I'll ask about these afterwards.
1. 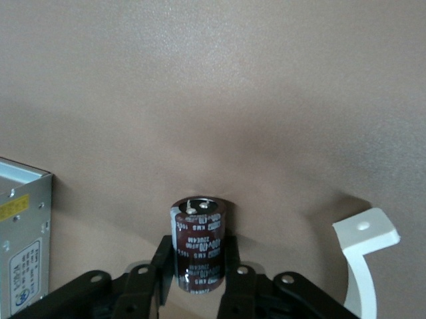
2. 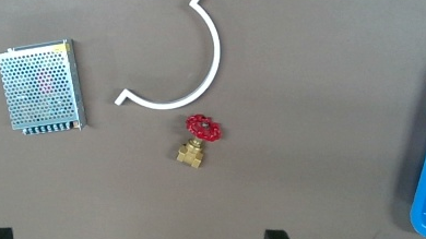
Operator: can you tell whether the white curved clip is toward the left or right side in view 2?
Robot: Left
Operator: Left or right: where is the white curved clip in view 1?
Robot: Right
